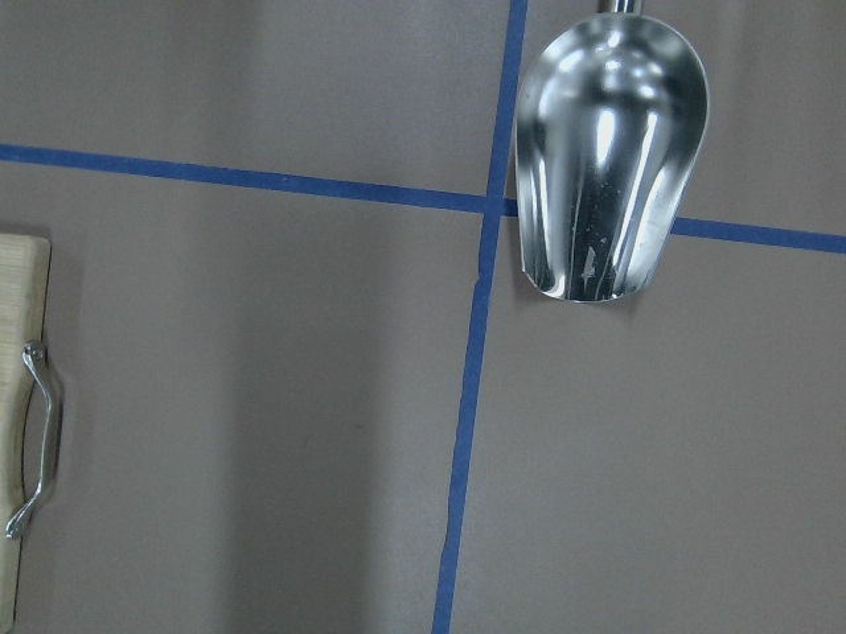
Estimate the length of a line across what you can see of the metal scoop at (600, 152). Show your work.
Actual span ≈ 9.4 cm
Edge pixels: (514, 152), (698, 152)
Span in the image = 698 − 514 = 184 px
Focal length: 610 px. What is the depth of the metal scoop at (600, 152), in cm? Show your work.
Distance from the camera = focal length × actual span ÷ span in the image = 610 × 9.4 ÷ 184 = 31.2 cm
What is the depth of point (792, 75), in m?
0.346
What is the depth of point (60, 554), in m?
0.373
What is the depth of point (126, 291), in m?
0.368
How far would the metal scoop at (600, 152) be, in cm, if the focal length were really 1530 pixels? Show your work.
Distance from the camera = focal length × actual span ÷ span in the image = 1530 × 9.4 ÷ 184 = 78.2 cm
